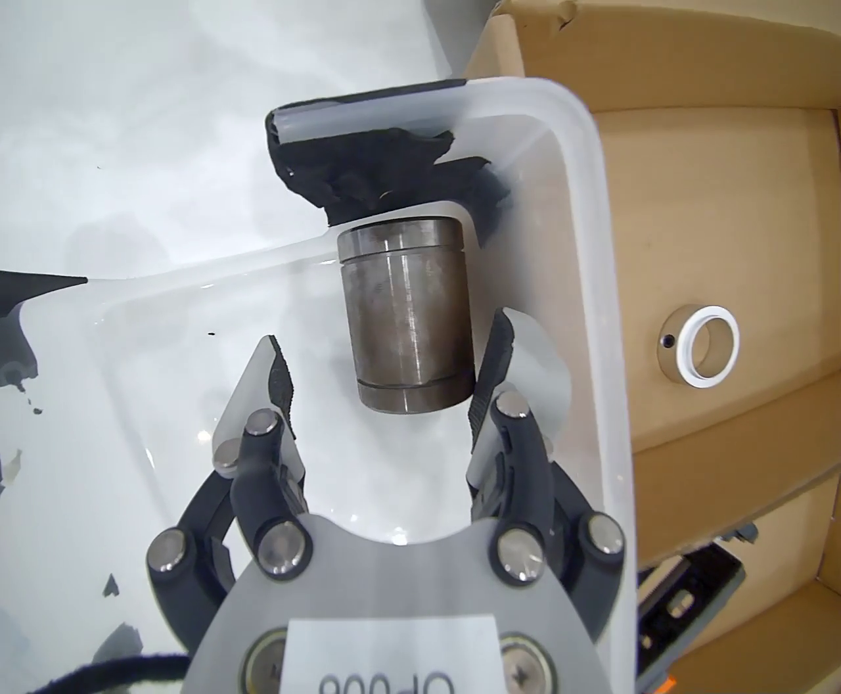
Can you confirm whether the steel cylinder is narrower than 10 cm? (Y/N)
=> Y.
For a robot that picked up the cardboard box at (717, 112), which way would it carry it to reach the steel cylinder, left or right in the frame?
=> Left.
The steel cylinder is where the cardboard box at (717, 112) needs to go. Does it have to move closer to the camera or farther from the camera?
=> Closer.
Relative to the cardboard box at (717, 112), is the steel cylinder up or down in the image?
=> Down.
